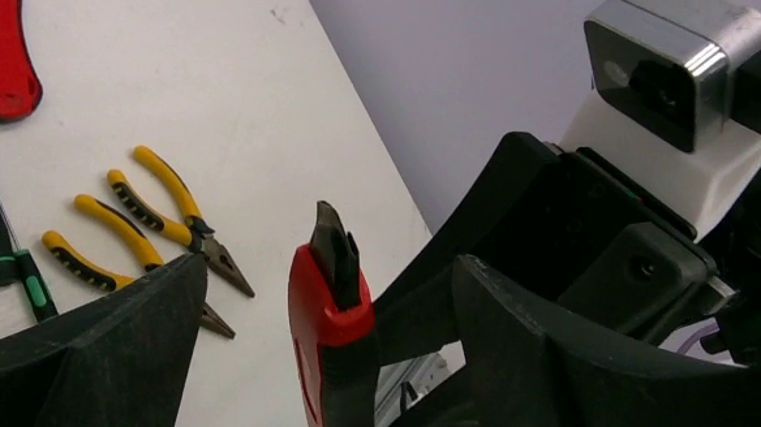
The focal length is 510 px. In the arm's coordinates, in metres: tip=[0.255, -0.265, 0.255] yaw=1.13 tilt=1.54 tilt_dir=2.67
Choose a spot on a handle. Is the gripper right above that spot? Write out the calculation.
Handle: pixel (9, 89)
Spot straight below the gripper: (13, 421)
Offset right in the picture ≈ -0.085 m
Offset up in the picture ≈ 0.200 m
Picture right, in the arm's axes = (cos(yaw), sin(yaw)) = (cos(1.13), sin(1.13)) = (0.427, 0.904)
Picture up, in the arm's axes = (-sin(yaw), cos(yaw)) = (-0.904, 0.427)
Move = offset right × picture right + offset up × picture up = -0.085 × (0.427, 0.904) + 0.200 × (-0.904, 0.427) = (-0.217, 0.009) m
New position = tip + move = (0.255, -0.265) + (-0.217, 0.009) = (0.038, -0.256) m
Length of the move = √((-0.217)² + 0.009²) = 0.217 m
Lined up (within 0.02 m)? 0.217 ≥ 0.02, so no
